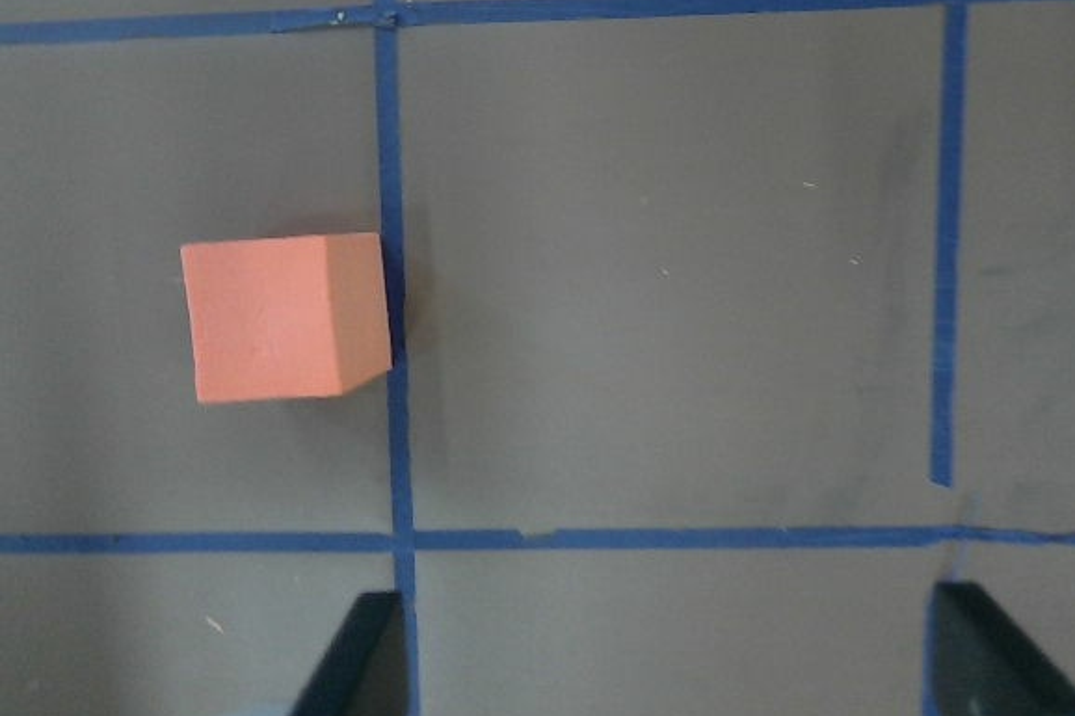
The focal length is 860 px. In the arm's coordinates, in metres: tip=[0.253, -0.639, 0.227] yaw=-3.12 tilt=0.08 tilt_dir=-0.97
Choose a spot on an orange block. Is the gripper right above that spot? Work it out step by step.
Orange block: pixel (287, 311)
Spot straight below the gripper: (652, 405)
Offset right in the picture ≈ -0.140 m
Offset up in the picture ≈ 0.049 m
Picture right, in the arm's axes = (cos(yaw), sin(yaw)) = (cos(-3.12), sin(-3.12)) = (-1.000, -0.022)
Picture up, in the arm's axes = (-sin(yaw), cos(yaw)) = (0.022, -1.000)
Move = offset right * picture right + offset up * picture up = -0.140 * (-1.000, -0.022) + 0.049 * (0.022, -1.000) = (0.141, -0.046) m
Goal = tip + move = (0.253, -0.639) + (0.141, -0.046) = (0.394, -0.685) m
Length of the move = sqrt(0.141^2 + (-0.046)^2) = 0.148 m
Lined up (within 0.02 m)? 0.148 >= 0.02, so no
